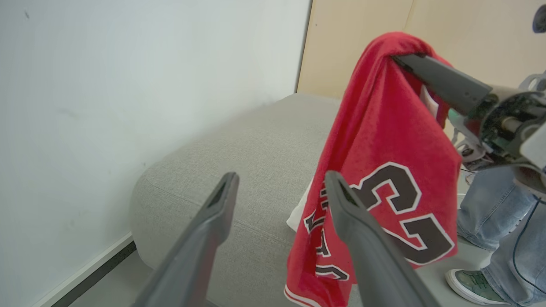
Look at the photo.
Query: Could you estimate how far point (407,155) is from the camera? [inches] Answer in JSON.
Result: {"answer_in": 6.4}
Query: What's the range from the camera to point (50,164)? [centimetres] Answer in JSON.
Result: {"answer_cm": 39.1}
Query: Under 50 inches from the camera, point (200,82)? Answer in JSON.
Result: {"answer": true}
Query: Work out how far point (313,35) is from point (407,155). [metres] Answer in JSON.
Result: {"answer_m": 1.492}
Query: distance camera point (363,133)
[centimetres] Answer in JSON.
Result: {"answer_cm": 17.4}
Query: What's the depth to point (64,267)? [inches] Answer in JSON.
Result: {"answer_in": 18.0}
